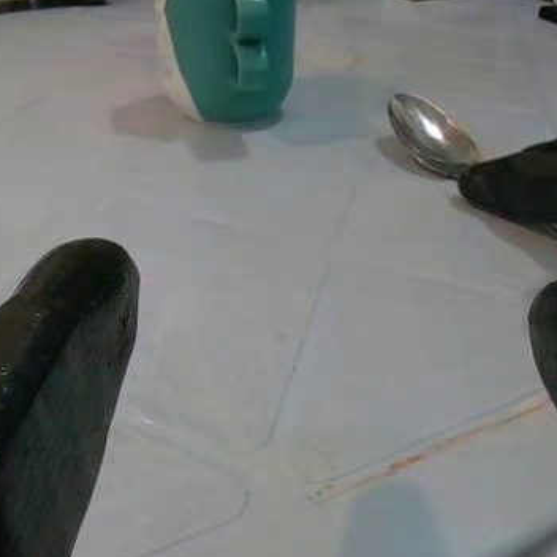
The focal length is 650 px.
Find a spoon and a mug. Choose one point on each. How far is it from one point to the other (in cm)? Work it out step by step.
Spoon: pixel (428, 132), depth ≈ 33.7 cm
Mug: pixel (234, 26), depth ≈ 32.8 cm
Difference in the image plane ≈ 11.3 cm
Depth difference = 33.7 − 32.8 = 0.9 cm
Distance = √(difference in the image plane² + depth difference²) = √(11.3² + 0.9²) = 11.3 cm
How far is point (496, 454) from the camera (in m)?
0.18
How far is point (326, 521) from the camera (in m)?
0.17
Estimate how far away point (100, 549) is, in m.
0.16
